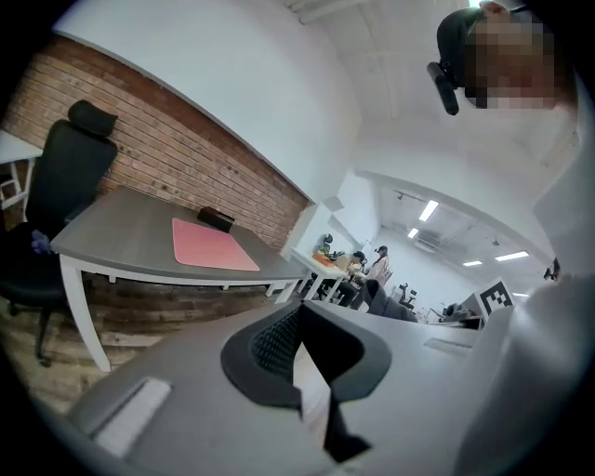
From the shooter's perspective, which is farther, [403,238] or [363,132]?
[403,238]

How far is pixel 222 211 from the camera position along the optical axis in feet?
3.740

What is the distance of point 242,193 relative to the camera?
1.205 metres

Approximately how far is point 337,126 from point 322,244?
75.44 inches

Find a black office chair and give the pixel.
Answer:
(59, 187)

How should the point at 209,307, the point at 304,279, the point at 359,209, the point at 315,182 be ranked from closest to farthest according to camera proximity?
the point at 209,307
the point at 315,182
the point at 304,279
the point at 359,209

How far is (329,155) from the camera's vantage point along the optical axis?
1.611m

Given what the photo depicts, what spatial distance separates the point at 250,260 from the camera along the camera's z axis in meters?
0.739

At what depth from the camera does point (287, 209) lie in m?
1.708

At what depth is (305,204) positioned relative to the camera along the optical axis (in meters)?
1.904

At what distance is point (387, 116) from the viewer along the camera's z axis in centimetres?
150.3

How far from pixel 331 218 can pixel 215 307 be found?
2072mm

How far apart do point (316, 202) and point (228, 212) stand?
110.2 cm

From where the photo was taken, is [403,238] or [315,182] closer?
[315,182]

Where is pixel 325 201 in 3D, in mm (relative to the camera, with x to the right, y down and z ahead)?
(368, -438, 1840)

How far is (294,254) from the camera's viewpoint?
66.23 inches

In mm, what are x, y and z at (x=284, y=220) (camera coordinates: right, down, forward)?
(-173, -165, 1765)

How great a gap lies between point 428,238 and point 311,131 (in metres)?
5.909
